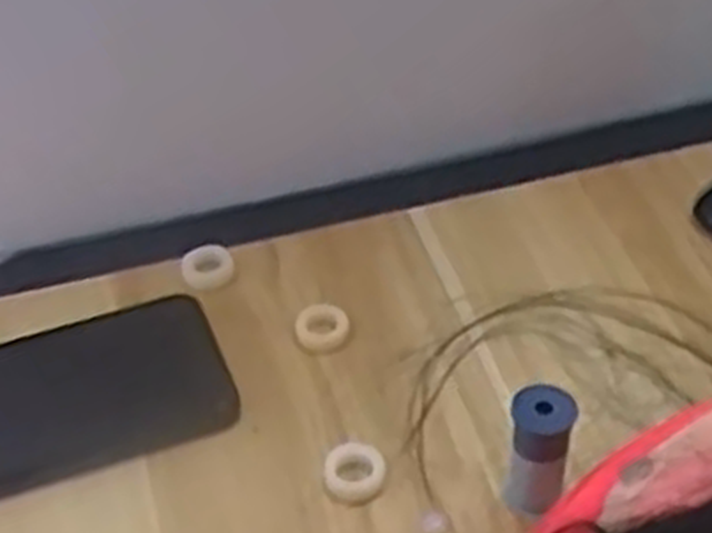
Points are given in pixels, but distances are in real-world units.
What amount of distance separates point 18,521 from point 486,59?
272 mm

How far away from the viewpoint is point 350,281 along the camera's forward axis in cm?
52.2

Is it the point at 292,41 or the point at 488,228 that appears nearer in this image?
the point at 292,41

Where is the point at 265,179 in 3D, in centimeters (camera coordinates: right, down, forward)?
(-4.1, -3.9, 53.7)

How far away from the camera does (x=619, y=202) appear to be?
0.532 meters

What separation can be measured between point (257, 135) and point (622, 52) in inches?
7.05

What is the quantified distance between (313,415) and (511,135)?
0.186 meters

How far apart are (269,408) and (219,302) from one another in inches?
3.14

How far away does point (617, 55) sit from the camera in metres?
0.549

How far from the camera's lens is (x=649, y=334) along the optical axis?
48.8 cm

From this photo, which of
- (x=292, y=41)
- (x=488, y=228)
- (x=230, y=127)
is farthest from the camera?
(x=488, y=228)

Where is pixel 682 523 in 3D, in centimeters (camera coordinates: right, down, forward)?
(8.0, 6.3, 28.4)

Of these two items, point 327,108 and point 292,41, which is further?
point 327,108

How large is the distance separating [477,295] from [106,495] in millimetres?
178

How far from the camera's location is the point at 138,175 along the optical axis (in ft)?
1.634

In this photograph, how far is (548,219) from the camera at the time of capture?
1.741 ft

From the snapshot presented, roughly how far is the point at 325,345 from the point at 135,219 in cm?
11.9

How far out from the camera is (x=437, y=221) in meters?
0.546

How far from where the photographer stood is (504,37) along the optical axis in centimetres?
50.2

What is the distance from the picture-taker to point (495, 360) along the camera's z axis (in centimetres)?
48.2

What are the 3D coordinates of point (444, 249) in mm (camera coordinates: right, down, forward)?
(39, -7, 527)

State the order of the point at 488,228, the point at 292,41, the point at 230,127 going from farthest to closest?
the point at 488,228, the point at 230,127, the point at 292,41
